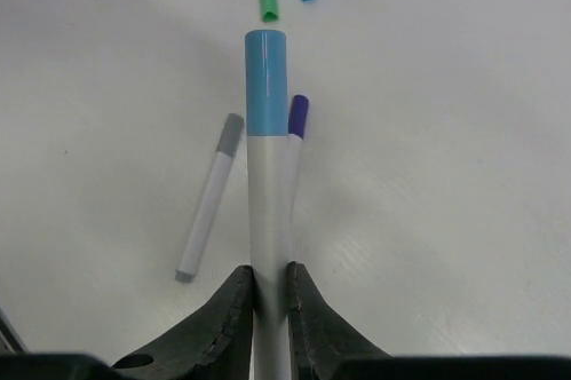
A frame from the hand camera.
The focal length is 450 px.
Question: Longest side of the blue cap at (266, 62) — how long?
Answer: 2.9 centimetres.

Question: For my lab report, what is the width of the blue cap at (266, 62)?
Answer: 1.2 centimetres.

